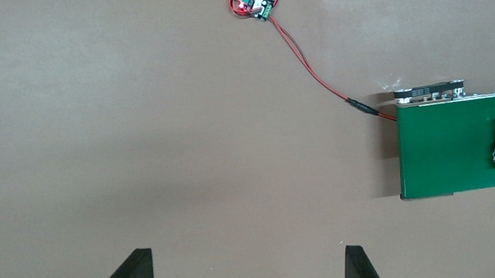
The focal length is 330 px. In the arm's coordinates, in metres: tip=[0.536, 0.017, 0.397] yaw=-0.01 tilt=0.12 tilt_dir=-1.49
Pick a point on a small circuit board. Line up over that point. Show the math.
Small circuit board: pixel (253, 1)
Going straight down, the gripper lands at: (263, 120)
Offset right in the image ≈ -0.010 m
Offset up in the image ≈ 0.193 m
Image right, in the arm's axes = (cos(yaw), sin(yaw)) = (cos(-0.01), sin(-0.01)) = (1.000, -0.010)
Image up, in the arm's axes = (-sin(yaw), cos(yaw)) = (0.010, 1.000)
Move = offset right × image right + offset up × image up = -0.010 × (1.000, -0.010) + 0.193 × (0.010, 1.000) = (-0.008, 0.193) m
Goal = tip + move = (0.536, 0.017) + (-0.008, 0.193) = (0.528, 0.210) m
Length of the move = √((-0.008)² + 0.193²) = 0.193 m
Lined up already (within 0.02 m)? 0.193 ≥ 0.02, so no
